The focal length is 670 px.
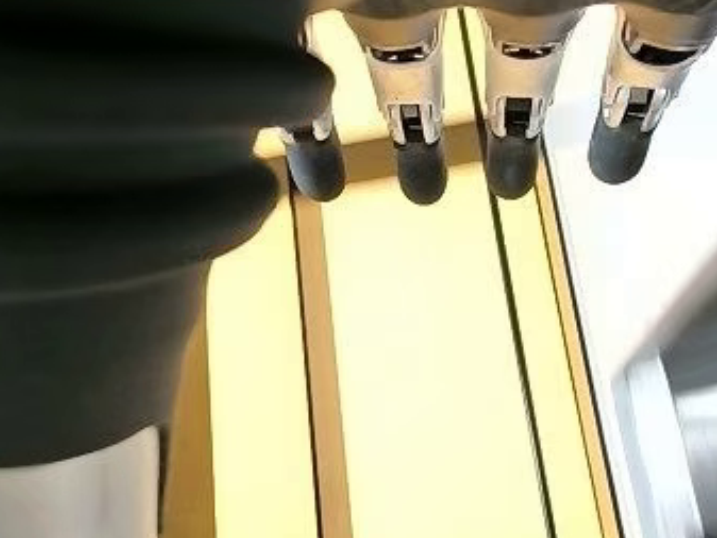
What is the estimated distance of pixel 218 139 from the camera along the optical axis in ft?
0.210

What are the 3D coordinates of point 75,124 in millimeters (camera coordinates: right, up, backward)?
(-20, 10, -53)

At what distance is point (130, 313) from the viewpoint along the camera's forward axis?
0.064 metres

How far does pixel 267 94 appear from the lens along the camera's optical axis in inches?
2.58

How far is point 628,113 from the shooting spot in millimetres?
139

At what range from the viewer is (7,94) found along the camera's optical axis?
0.171 ft

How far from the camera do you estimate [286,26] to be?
0.065m

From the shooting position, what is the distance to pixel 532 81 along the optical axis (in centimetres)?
14.0

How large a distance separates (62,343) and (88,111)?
20mm

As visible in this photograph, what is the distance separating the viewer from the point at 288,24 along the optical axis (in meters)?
0.065

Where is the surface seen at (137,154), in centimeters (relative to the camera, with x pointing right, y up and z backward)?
(-1.7, 0.9, -5.8)

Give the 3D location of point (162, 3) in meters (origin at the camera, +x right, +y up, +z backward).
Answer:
(-0.014, 0.019, -0.056)

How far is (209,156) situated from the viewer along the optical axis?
0.210 ft

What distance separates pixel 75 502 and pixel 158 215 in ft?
0.101
